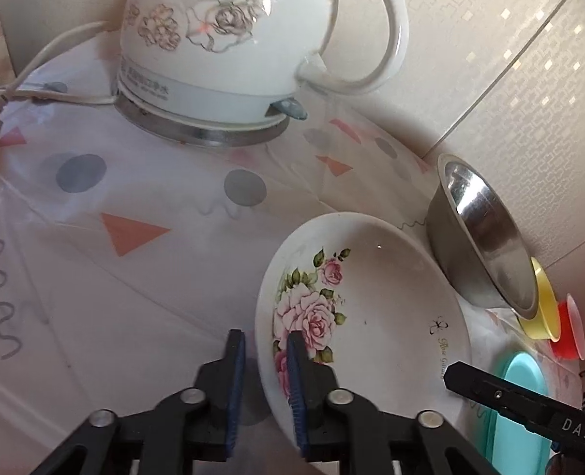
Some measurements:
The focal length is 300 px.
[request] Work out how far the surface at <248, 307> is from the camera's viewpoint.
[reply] The surface at <248, 307> sits about 14.3 cm away.
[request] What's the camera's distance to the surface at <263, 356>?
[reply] Its depth is about 11.2 cm.
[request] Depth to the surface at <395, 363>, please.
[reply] 16.3 cm.
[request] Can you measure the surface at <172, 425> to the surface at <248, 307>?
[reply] ~8.4 cm
